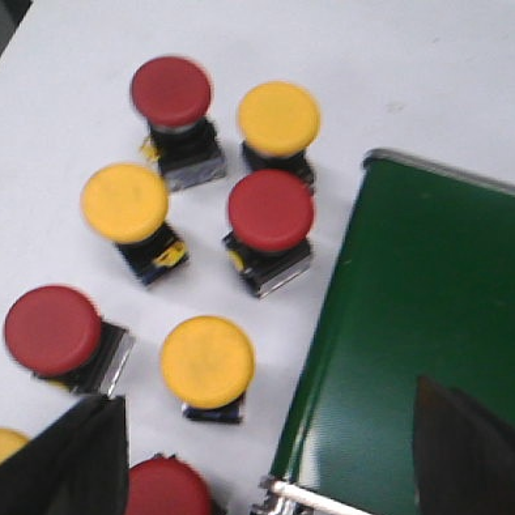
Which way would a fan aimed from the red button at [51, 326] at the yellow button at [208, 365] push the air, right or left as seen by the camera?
right
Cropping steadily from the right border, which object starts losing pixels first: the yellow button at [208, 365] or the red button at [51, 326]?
the yellow button
